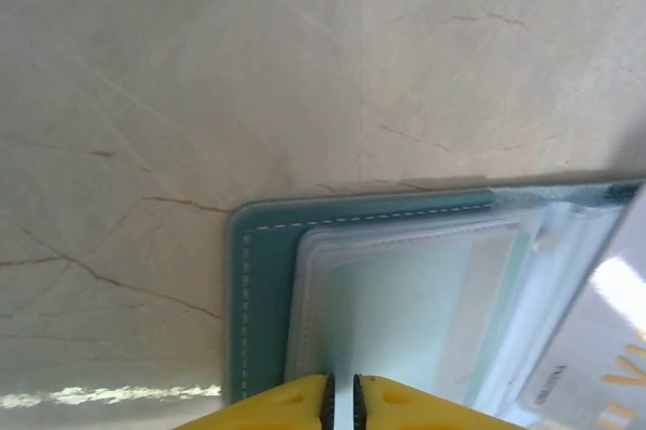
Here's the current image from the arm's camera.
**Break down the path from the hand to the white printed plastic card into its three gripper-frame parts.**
Right 8.3 cm / up 1.0 cm / forward 3.3 cm

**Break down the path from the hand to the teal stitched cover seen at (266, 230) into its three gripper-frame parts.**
Left 1.4 cm / up 4.1 cm / back 0.0 cm

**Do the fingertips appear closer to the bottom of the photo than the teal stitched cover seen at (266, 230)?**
Yes

